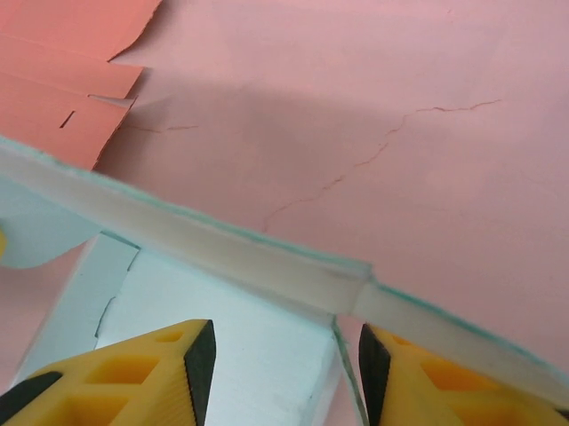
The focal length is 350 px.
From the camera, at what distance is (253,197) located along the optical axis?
253 millimetres

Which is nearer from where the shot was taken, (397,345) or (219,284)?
(397,345)

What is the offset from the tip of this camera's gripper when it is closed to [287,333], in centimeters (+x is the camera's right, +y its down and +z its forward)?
(0.2, 4.0, 12.0)

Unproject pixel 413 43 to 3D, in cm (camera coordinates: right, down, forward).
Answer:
(11.0, -14.2, 29.0)

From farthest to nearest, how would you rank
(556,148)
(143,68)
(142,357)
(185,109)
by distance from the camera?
(143,68), (185,109), (556,148), (142,357)

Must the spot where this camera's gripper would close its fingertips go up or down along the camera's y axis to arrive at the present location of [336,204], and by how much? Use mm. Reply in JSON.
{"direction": "up", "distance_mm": 40}

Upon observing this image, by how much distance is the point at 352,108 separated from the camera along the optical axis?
27.2cm

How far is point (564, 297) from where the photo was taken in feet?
0.670

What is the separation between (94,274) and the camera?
232mm

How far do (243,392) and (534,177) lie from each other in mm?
235

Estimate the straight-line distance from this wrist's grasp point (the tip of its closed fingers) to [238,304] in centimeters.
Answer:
13.6

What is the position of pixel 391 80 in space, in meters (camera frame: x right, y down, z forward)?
(0.087, -0.106, 0.278)

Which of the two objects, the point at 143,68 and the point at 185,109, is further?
the point at 143,68

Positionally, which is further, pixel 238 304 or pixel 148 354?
pixel 238 304

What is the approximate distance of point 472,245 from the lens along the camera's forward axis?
22.2cm

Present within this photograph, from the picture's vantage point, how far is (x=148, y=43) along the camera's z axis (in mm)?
327

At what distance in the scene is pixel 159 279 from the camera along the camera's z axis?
0.777ft

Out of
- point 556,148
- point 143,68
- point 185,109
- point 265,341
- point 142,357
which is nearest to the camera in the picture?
point 142,357

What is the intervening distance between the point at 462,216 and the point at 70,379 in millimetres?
231

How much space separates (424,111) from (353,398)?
0.206 meters

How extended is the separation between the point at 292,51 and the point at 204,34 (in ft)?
0.286

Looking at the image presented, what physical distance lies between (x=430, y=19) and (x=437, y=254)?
0.210m

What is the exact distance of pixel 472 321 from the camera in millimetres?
205

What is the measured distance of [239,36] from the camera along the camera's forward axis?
0.316 metres

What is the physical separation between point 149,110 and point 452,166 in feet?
0.799

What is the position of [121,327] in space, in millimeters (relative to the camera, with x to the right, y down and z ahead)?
(-106, 75, 227)

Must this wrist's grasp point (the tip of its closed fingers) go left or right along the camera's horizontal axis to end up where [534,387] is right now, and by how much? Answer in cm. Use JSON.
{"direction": "right", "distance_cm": 4.3}
